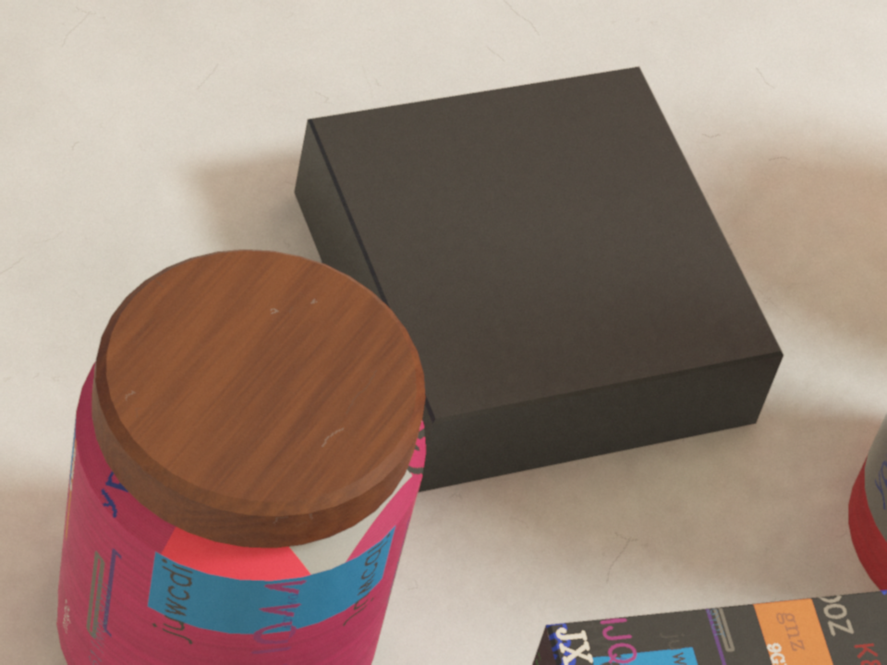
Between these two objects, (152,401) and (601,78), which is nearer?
(152,401)

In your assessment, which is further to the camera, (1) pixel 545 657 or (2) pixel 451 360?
(2) pixel 451 360

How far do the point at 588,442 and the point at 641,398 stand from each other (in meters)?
0.018

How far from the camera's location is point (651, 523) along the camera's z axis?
687 mm

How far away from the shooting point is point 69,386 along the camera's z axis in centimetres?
68.5

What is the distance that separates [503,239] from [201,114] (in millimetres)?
95

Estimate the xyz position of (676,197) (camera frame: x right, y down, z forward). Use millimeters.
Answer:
(56, -33, 711)

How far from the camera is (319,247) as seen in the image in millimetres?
718

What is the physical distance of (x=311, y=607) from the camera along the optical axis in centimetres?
58.4

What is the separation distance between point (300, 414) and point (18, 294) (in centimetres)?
14.9

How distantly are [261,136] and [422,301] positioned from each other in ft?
0.279

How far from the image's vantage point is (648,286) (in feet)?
2.271

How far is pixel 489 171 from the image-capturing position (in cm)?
70.6

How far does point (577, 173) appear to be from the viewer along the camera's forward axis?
0.710 metres

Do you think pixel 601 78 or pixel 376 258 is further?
pixel 601 78

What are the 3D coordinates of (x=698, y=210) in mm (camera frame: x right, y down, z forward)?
(61, -29, 709)

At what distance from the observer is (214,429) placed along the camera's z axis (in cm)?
56.6
